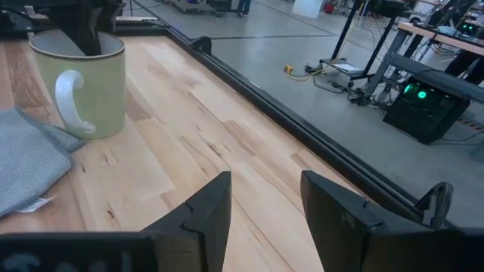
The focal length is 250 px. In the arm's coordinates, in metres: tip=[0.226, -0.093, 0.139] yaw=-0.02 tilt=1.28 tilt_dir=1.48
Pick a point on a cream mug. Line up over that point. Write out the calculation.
Cream mug: pixel (85, 78)
Spot straight below the gripper: below the picture
Error right in the picture ~ -0.174 m
Error up in the picture ~ 0.176 m
Picture right, in the arm's axes = (cos(yaw), sin(yaw)) = (cos(-0.02), sin(-0.02)) = (1.000, -0.020)
Picture up, in the arm's axes = (-sin(yaw), cos(yaw)) = (0.020, 1.000)
Move = error right * picture right + error up * picture up = -0.174 * (1.000, -0.020) + 0.176 * (0.020, 1.000) = (-0.170, 0.179) m
Goal = tip + move = (0.226, -0.093) + (-0.170, 0.179) = (0.056, 0.086) m
Distance to move = sqrt((-0.170)**2 + 0.179**2) = 0.247 m
Lined up to begin with (within 0.02 m)? 0.247 >= 0.02, so no
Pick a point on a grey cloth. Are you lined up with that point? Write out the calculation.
Grey cloth: pixel (38, 143)
Spot straight below the gripper: below the picture
Error right in the picture ~ -0.227 m
Error up in the picture ~ 0.149 m
Picture right, in the arm's axes = (cos(yaw), sin(yaw)) = (cos(-0.02), sin(-0.02)) = (1.000, -0.020)
Picture up, in the arm's axes = (-sin(yaw), cos(yaw)) = (0.020, 1.000)
Move = error right * picture right + error up * picture up = -0.227 * (1.000, -0.020) + 0.149 * (0.020, 1.000) = (-0.224, 0.154) m
Goal = tip + move = (0.226, -0.093) + (-0.224, 0.154) = (0.002, 0.061) m
Distance to move = sqrt((-0.224)**2 + 0.154**2) = 0.272 m
Lined up (within 0.02 m)? 0.272 >= 0.02, so no
